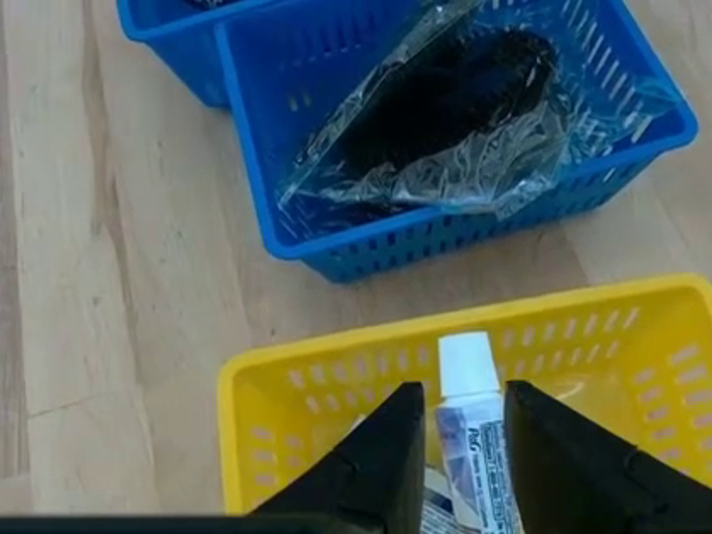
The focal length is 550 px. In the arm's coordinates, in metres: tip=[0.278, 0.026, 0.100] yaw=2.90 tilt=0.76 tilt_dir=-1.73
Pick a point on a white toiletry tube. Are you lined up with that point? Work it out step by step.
White toiletry tube: pixel (471, 409)
Where the gripper would land if lowered straight down: (461, 438)
Offset right in the image: about 0.003 m
Offset up in the image: about 0.008 m
Image right, in the arm's axes = (cos(yaw), sin(yaw)) = (cos(2.90), sin(2.90)) = (-0.971, 0.239)
Image up, in the arm's axes = (-sin(yaw), cos(yaw)) = (-0.239, -0.971)
Move = offset right * image right + offset up * image up = 0.003 * (-0.971, 0.239) + 0.008 * (-0.239, -0.971) = (-0.005, -0.007) m
Target = tip + move = (0.278, 0.026) + (-0.005, -0.007) = (0.273, 0.019) m
Length of the move = sqrt((-0.005)^2 + (-0.007)^2) = 0.009 m
Lined up (within 0.02 m)? 0.009 < 0.02, so yes
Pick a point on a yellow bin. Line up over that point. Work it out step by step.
Yellow bin: pixel (622, 347)
Where the gripper would land if lowered straight down: (461, 438)
Offset right in the image: about 0.059 m
Offset up in the image: about 0.037 m
Image right, in the arm's axes = (cos(yaw), sin(yaw)) = (cos(2.90), sin(2.90)) = (-0.971, 0.239)
Image up, in the arm's axes = (-sin(yaw), cos(yaw)) = (-0.239, -0.971)
Move = offset right * image right + offset up * image up = 0.059 * (-0.971, 0.239) + 0.037 * (-0.239, -0.971) = (-0.066, -0.022) m
Target = tip + move = (0.278, 0.026) + (-0.066, -0.022) = (0.212, 0.004) m
Length of the move = sqrt((-0.066)^2 + (-0.022)^2) = 0.070 m
Already lined up (within 0.02 m)? 0.070 >= 0.02, so no
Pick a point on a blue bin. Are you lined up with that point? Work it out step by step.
Blue bin: pixel (301, 45)
Where the gripper would land if lowered straight down: (461, 438)
Offset right in the image: about -0.059 m
Offset up in the image: about 0.166 m
Image right, in the arm's axes = (cos(yaw), sin(yaw)) = (cos(2.90), sin(2.90)) = (-0.971, 0.239)
Image up, in the arm's axes = (-sin(yaw), cos(yaw)) = (-0.239, -0.971)
Move = offset right * image right + offset up * image up = -0.059 * (-0.971, 0.239) + 0.166 * (-0.239, -0.971) = (0.018, -0.175) m
Target = tip + move = (0.278, 0.026) + (0.018, -0.175) = (0.296, -0.149) m
Length of the move = sqrt(0.018^2 + (-0.175)^2) = 0.176 m
Lined up (within 0.02 m)? 0.176 >= 0.02, so no
